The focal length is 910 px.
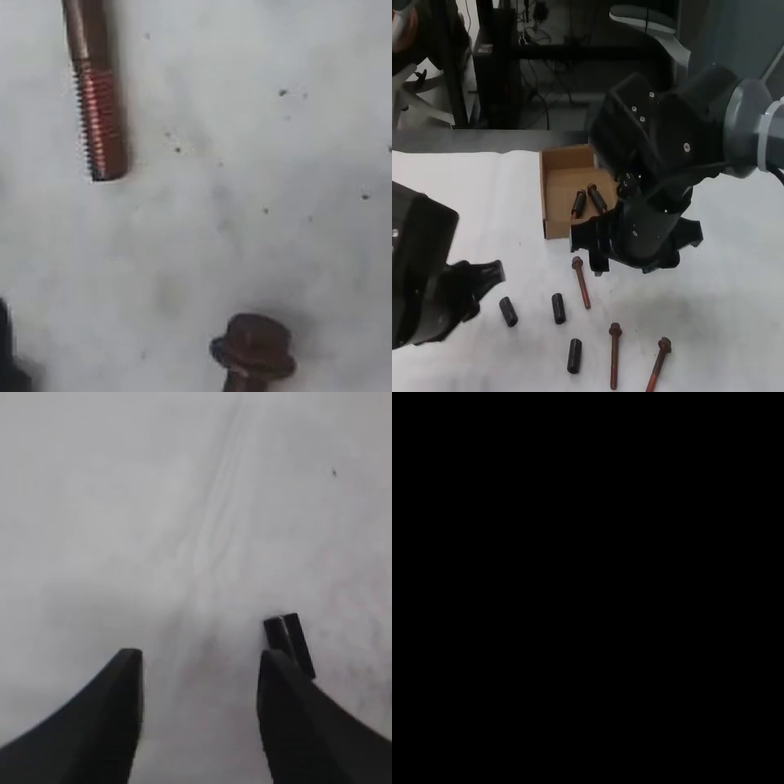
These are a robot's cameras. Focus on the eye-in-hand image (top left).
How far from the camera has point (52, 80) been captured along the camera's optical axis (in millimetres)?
227

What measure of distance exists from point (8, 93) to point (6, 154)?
15 mm

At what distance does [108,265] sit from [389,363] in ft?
0.239

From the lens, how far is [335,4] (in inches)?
8.50

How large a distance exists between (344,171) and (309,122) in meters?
0.015

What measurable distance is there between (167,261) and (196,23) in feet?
0.195

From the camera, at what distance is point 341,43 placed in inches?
8.53

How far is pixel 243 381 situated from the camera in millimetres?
217

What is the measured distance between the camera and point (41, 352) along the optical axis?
0.235 m

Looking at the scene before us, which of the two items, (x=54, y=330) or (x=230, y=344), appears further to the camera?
(x=54, y=330)

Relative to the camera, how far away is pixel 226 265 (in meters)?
0.226

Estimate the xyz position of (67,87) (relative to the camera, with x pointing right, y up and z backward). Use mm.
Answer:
(-32, 27, -227)

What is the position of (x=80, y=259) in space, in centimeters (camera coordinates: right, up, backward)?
(-2.9, -1.6, -23.1)

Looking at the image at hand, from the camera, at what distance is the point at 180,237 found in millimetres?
227

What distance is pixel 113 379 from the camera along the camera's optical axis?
233 mm

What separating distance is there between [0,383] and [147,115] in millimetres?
116

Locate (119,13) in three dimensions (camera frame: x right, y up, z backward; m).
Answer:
(-0.019, 0.045, -0.224)

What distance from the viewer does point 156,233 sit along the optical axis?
228mm
